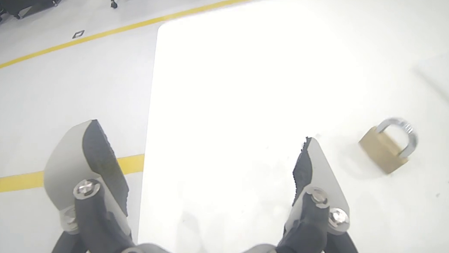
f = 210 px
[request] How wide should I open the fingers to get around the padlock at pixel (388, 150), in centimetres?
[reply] 4.1 cm
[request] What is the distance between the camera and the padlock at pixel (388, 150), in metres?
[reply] 0.195 m
